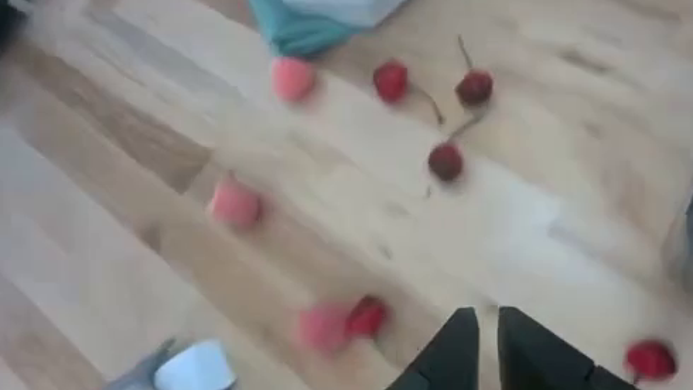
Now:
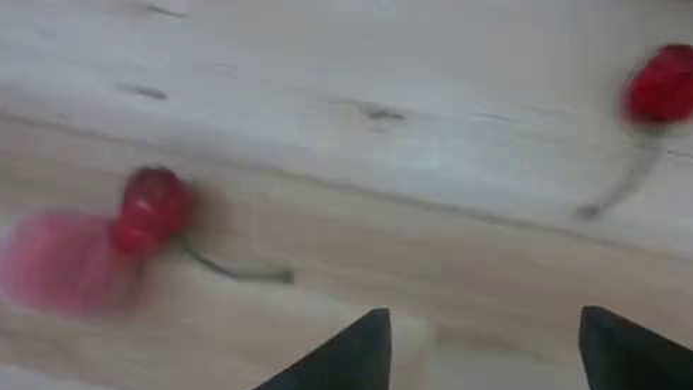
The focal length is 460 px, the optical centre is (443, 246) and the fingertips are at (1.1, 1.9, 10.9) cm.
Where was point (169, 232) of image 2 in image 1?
[369, 330]
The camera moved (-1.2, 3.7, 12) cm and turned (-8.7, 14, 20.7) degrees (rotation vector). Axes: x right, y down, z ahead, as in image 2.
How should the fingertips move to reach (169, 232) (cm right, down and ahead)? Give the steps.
Same point in image 1: (369, 330)
Lens distortion: small
With the camera's turn undone = (369, 330) rotated by (8.7, -14, -20.7) degrees = (276, 306)
Parallax in x = 276 - 169 = 107 px
Pixels from centre = 276 - 443 = -167 px
Depth = (focal length × move right - pixels from centre × move ahead) / parallax = (460 × (-1.2) - (-167) × 12) / 107 = (-552 - (-2004)) / 107 = 1452 / 107 = 13.6 cm
Right of the camera = (x - centre x) × depth / focal length = (169 - 443) × 13.6 / 460 = -8.1 cm
Down from the camera = (y - centre y) × depth / focal length = (232 - 246) × 13.6 / 460 = -0.4 cm
Offset = (right, down, depth) - fingertips = (-8.1, -0.4, 13.6) - (1.1, 1.9, 10.9) = (-9.2, -2.3, 2.7) cm
Would the fingertips close on that exact spot? no
